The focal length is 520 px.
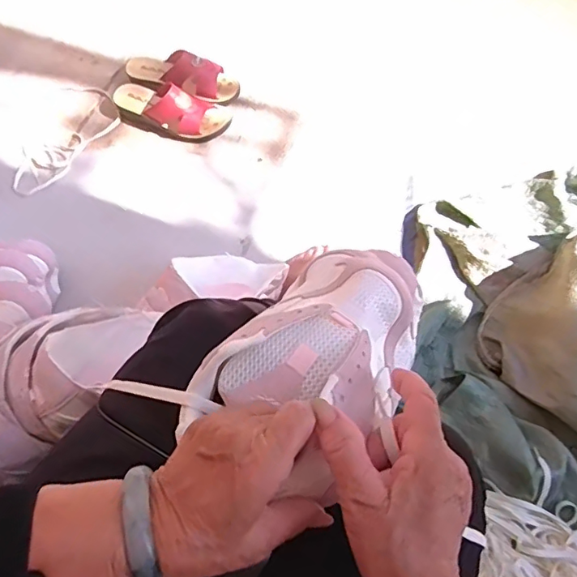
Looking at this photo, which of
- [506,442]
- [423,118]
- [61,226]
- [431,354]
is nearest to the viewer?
[506,442]

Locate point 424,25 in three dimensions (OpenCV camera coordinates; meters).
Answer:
(0.293, -0.569, 1.117)

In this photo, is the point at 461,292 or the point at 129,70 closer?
the point at 461,292

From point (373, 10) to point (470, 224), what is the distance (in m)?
0.567

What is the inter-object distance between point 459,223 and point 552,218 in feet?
0.548

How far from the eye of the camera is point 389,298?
0.388 m

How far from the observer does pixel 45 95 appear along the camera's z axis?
1.042 m

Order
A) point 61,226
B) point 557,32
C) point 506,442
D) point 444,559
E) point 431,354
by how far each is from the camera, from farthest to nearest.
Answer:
1. point 557,32
2. point 61,226
3. point 431,354
4. point 506,442
5. point 444,559

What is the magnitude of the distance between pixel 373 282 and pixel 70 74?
3.138ft

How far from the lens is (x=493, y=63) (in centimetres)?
108.3

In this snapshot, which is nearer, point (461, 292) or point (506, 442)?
point (506, 442)

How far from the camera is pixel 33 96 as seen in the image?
3.427ft

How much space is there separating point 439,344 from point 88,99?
817 millimetres

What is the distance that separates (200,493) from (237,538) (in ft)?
0.097

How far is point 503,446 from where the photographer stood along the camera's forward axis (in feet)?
2.306

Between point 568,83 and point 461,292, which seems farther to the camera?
point 568,83

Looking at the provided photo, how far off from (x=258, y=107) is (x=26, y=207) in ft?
1.552

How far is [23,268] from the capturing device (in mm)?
771

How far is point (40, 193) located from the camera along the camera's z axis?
0.938 m

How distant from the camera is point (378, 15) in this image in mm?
1127

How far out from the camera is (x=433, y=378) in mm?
797

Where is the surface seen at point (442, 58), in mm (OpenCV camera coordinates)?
(323, -480, 1080)

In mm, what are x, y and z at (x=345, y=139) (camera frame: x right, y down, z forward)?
(110, -286, 995)
